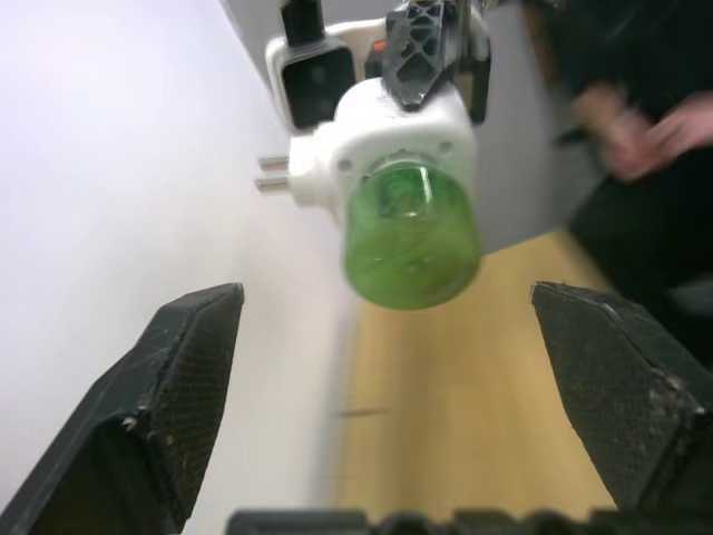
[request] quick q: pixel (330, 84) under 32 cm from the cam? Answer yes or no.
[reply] Yes
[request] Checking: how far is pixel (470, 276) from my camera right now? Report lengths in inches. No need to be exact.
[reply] ~6 in
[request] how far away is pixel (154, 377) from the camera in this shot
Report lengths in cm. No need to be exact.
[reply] ~6 cm
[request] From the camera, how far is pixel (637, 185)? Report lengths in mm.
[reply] ~907 mm
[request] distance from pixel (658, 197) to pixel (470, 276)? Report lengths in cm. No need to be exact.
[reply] ~97 cm
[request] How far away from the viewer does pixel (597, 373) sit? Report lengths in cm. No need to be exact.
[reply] ~8 cm
